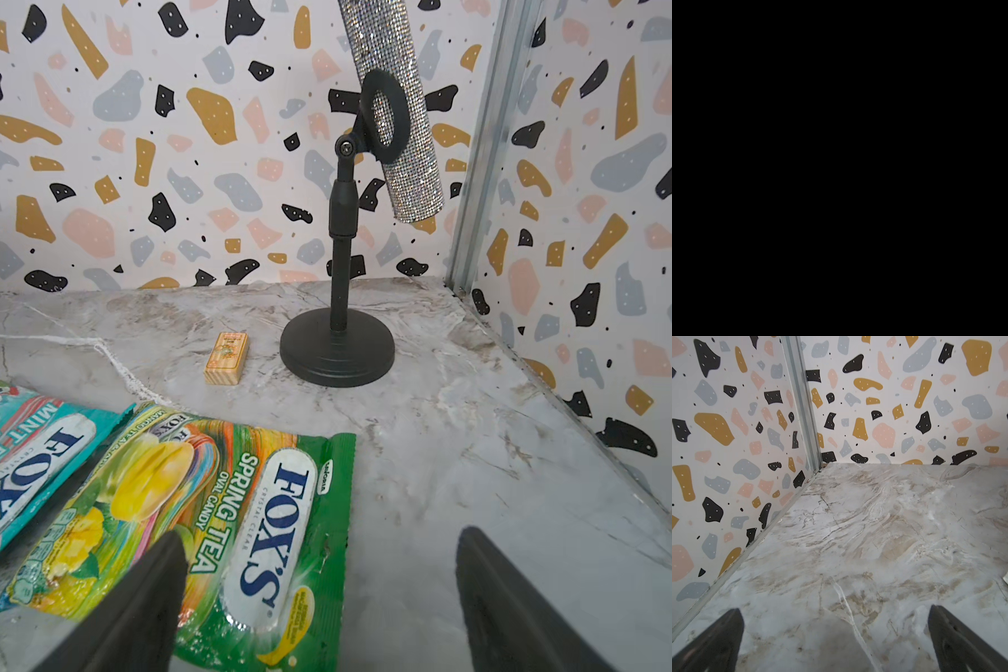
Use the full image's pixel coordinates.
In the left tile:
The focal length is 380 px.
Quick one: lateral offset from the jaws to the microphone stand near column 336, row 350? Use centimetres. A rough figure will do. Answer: 2cm right, roughly.
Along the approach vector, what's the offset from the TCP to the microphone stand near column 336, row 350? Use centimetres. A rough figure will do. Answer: That'd be 24cm.
